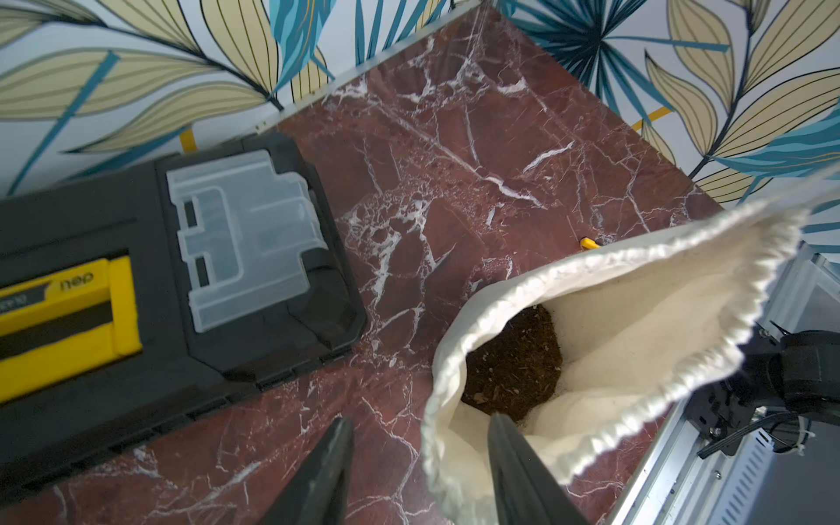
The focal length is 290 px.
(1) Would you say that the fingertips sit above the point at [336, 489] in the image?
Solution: Yes.
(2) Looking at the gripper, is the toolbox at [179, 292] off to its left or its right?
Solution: Left, no doubt.
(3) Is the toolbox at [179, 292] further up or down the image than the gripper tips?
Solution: The toolbox at [179, 292] is further up in the image.
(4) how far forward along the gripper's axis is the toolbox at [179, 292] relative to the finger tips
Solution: Roughly 122 mm ahead of the tips.
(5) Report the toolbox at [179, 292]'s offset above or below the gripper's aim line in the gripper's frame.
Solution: The gripper should go 29 mm down.
